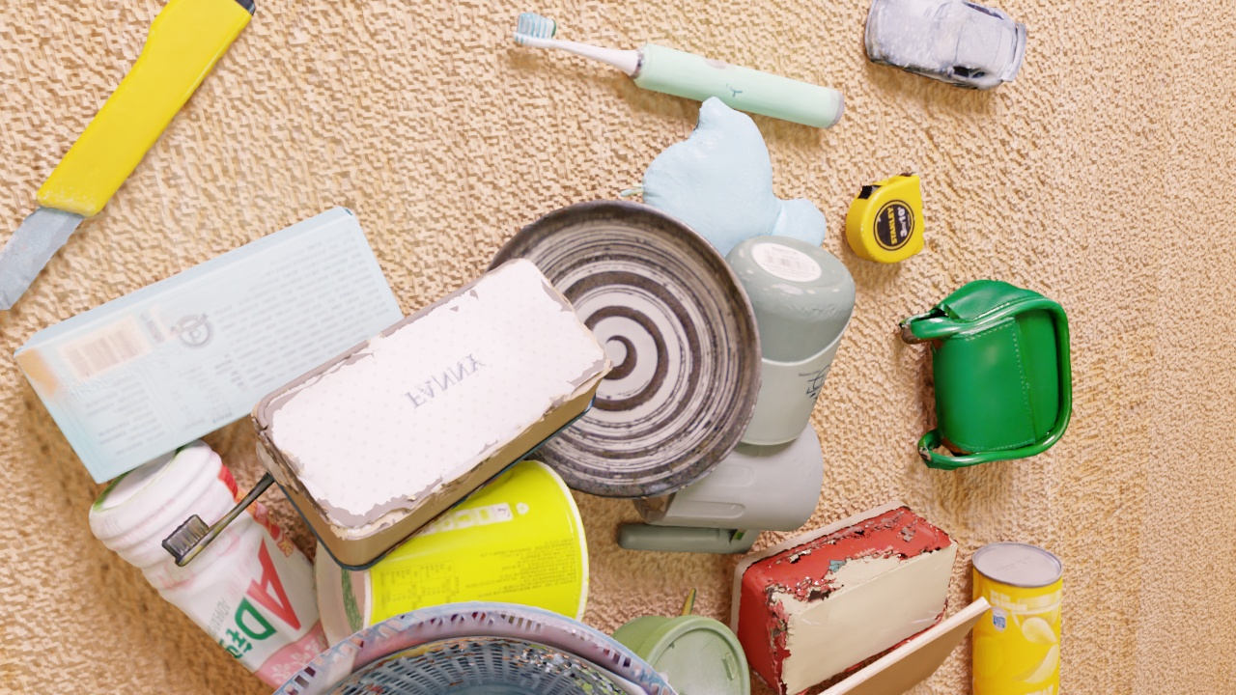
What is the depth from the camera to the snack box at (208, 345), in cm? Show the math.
Opposite edges: (51, 416), (378, 264)
Physical size across the line of sight ≈ 18.9 cm
Size in pixels = √((378 − 51)² + (416 − 264)²) = 361 px
Focal length ≈ 890 px
Distance from the camera = focal length × physical size ÷ size in pixels = 890 × 18.9 ÷ 361 = 46.6 cm
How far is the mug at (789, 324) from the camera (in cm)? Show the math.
Opposite edges: (779, 235), (795, 439)
Physical size across the line of sight ≈ 12.7 cm
Size in pixels = √((795 − 779)² + (439 − 235)²) = 205 px
Distance from the camera = focal length × physical size ÷ size in pixels = 890 × 12.7 ÷ 205 = 55.1 cm
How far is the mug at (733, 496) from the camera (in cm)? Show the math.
Opposite edges: (620, 546), (822, 457)
Physical size across the line of sight ≈ 14.8 cm
Size in pixels = √((822 − 620)² + (546 − 457)²) = 221 px
Distance from the camera = focal length × physical size ÷ size in pixels = 890 × 14.8 ÷ 221 = 59.6 cm
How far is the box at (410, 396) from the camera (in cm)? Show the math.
Opposite edges: (291, 503), (571, 305)
Physical size across the line of sight ≈ 17.5 cm
Size in pixels = √((571 − 291)² + (503 − 305)²) = 343 px
Distance from the camera = focal length × physical size ÷ size in pixels = 890 × 17.5 ÷ 343 = 45.4 cm
